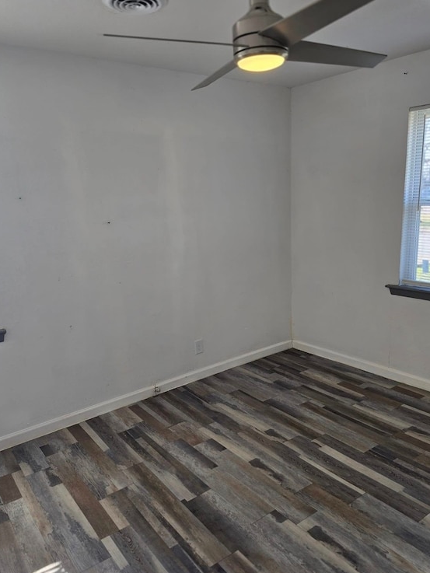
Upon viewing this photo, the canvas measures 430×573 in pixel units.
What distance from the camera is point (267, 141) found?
3.97 metres

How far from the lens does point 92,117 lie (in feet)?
9.82

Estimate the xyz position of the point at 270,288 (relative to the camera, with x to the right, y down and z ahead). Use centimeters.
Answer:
(55, 2, 423)

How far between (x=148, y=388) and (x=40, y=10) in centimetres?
256

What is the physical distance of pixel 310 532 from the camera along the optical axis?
6.70 ft

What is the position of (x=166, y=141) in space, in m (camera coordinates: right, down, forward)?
(-0.37, -1.10, 3.35)

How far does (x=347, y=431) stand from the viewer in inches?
113

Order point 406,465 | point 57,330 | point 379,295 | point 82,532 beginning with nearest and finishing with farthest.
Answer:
1. point 82,532
2. point 406,465
3. point 57,330
4. point 379,295

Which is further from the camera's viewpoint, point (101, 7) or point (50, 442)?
point (50, 442)

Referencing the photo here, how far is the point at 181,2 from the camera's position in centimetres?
210

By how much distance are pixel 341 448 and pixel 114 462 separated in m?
1.41

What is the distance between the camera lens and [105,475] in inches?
100

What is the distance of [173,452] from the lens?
275 centimetres

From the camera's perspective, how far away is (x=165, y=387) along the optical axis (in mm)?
3597

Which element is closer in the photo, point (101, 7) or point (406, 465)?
point (101, 7)

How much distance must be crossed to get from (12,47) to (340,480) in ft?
10.3

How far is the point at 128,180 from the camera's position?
3206 millimetres

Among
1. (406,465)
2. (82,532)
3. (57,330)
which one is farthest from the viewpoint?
(57,330)

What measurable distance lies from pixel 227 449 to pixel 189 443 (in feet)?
0.85

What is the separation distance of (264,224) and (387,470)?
7.73 feet

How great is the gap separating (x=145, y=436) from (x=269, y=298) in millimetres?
1862

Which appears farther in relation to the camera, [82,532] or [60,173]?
[60,173]

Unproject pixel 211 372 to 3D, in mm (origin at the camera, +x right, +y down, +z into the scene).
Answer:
(-26, 771, 3891)
